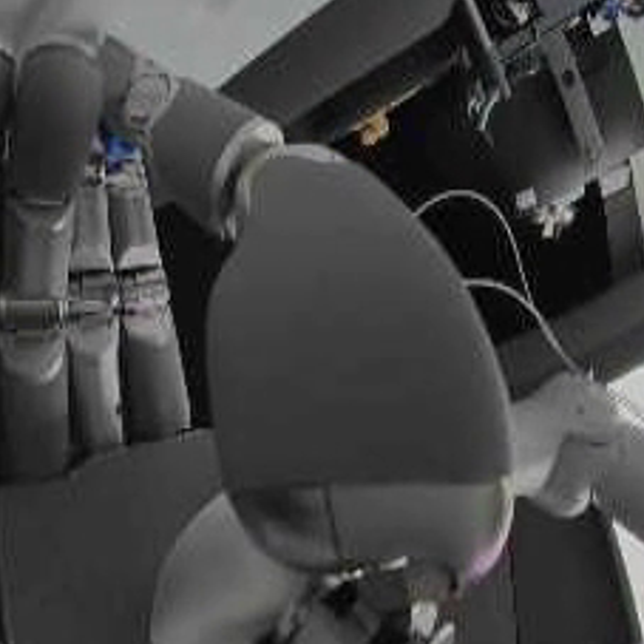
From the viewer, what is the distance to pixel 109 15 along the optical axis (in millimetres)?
79

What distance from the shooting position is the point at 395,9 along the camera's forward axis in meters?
0.295

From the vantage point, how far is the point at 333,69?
0.395m

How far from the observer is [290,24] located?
18.4 cm

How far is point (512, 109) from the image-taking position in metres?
1.076

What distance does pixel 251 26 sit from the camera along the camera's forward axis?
154 mm

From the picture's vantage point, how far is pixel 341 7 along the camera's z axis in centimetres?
21.2

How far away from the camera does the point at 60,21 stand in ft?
0.220

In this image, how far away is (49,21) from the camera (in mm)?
65
